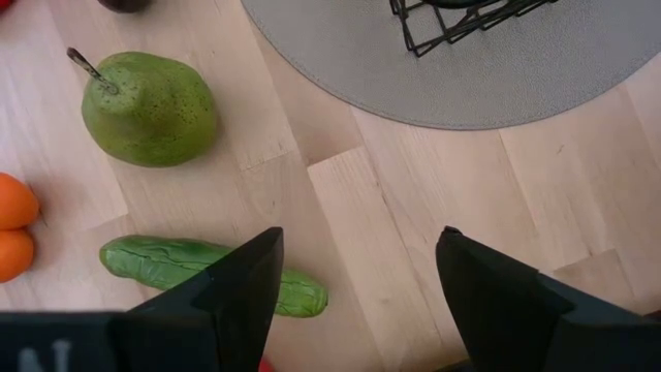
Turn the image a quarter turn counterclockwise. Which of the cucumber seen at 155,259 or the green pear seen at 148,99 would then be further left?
the green pear

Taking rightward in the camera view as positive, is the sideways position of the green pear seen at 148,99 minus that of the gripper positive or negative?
negative

